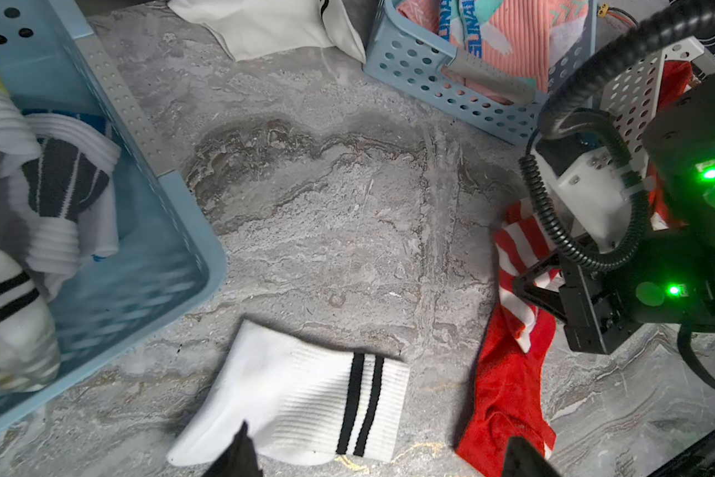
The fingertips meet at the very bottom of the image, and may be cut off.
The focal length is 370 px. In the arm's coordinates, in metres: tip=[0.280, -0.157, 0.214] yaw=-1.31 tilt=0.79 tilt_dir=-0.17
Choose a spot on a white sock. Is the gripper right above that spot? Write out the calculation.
White sock: at (299, 390)
Going straight down, the gripper lands at: (280, 386)
Error right in the picture ≈ 0.014 m
Error up in the picture ≈ -0.004 m
Picture right, in the arm's axes = (cos(yaw), sin(yaw)) = (cos(-1.31), sin(-1.31)) = (0.258, -0.966)
Picture up, in the arm's axes = (-sin(yaw), cos(yaw)) = (0.966, 0.258)
Move = error right × picture right + error up × picture up = 0.014 × (0.258, -0.966) + (-0.004) × (0.966, 0.258) = (0.000, -0.015) m
Goal = tip + move = (0.280, -0.157) + (0.000, -0.015) = (0.280, -0.172) m
Length of the move = √(0.000² + (-0.015)²) = 0.015 m
Lined up (within 0.02 m)? 0.015 < 0.02, so yes
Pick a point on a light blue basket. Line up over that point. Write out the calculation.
Light blue basket: at (130, 293)
Going straight down, the gripper lands at: (280, 386)
Error right in the picture ≈ -0.101 m
Error up in the picture ≈ 0.059 m
Picture right, in the arm's axes = (cos(yaw), sin(yaw)) = (cos(-1.31), sin(-1.31)) = (0.258, -0.966)
Picture up, in the arm's axes = (-sin(yaw), cos(yaw)) = (0.966, 0.258)
Move = error right × picture right + error up × picture up = -0.101 × (0.258, -0.966) + 0.059 × (0.966, 0.258) = (0.031, 0.113) m
Goal = tip + move = (0.280, -0.157) + (0.031, 0.113) = (0.311, -0.044) m
Length of the move = √(0.031² + 0.113²) = 0.117 m
Lined up already (within 0.02 m)? 0.117 ≥ 0.02, so no
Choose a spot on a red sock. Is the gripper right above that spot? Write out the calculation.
Red sock: at (521, 328)
Going straight down, the gripper lands at: (280, 386)
Error right in the picture ≈ 0.211 m
Error up in the picture ≈ 0.040 m
Picture right, in the arm's axes = (cos(yaw), sin(yaw)) = (cos(-1.31), sin(-1.31)) = (0.258, -0.966)
Picture up, in the arm's axes = (-sin(yaw), cos(yaw)) = (0.966, 0.258)
Move = error right × picture right + error up × picture up = 0.211 × (0.258, -0.966) + 0.040 × (0.966, 0.258) = (0.093, -0.194) m
Goal = tip + move = (0.280, -0.157) + (0.093, -0.194) = (0.373, -0.351) m
Length of the move = √(0.093² + (-0.194)²) = 0.215 m
Lined up (within 0.02 m)? 0.215 ≥ 0.02, so no
